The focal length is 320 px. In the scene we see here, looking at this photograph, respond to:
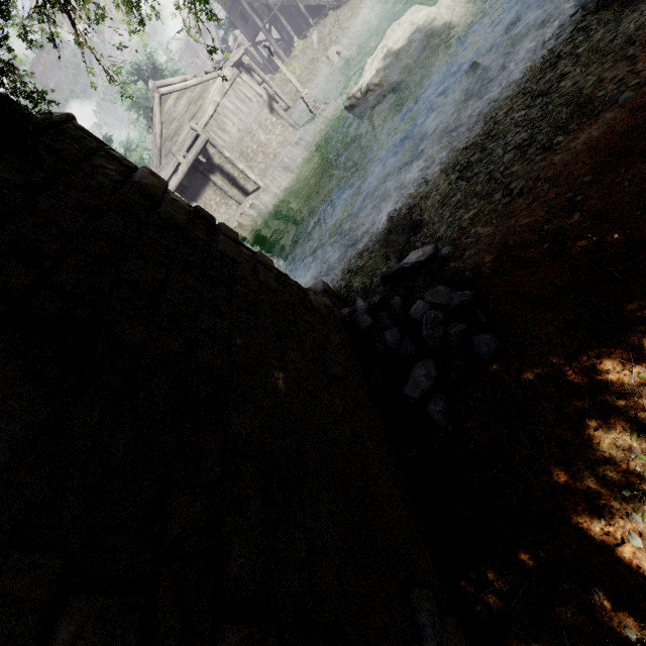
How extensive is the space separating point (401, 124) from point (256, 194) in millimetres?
12384

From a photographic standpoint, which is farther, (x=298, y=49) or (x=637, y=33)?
(x=298, y=49)

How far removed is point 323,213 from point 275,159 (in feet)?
38.4

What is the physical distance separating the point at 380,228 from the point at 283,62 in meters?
34.6

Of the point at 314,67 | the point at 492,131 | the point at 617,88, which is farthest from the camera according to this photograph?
the point at 314,67

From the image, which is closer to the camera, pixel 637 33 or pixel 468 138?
pixel 637 33

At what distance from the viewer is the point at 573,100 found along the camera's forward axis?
6.46 m

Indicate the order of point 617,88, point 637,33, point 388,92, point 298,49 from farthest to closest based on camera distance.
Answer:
point 298,49 > point 388,92 > point 637,33 > point 617,88

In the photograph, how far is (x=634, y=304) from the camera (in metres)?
3.75

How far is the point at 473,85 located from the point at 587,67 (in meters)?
5.25

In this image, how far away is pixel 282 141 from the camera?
83.0ft

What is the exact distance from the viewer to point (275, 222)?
22422 mm

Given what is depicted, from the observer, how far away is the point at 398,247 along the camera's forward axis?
357 inches

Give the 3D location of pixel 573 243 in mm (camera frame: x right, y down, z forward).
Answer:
(3583, -1132, 4613)

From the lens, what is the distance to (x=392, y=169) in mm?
13297

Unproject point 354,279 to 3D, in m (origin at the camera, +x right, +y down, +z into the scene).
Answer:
(1.02, -1.41, 10.34)

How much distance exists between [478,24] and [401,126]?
5.12m

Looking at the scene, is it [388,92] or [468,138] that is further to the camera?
[388,92]

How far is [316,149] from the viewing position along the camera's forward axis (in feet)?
74.0

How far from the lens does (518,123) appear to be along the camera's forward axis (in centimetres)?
768

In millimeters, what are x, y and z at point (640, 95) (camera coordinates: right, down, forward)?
(5014, -3595, 5102)

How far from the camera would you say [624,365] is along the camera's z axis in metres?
3.57

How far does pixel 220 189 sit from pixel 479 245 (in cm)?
2375
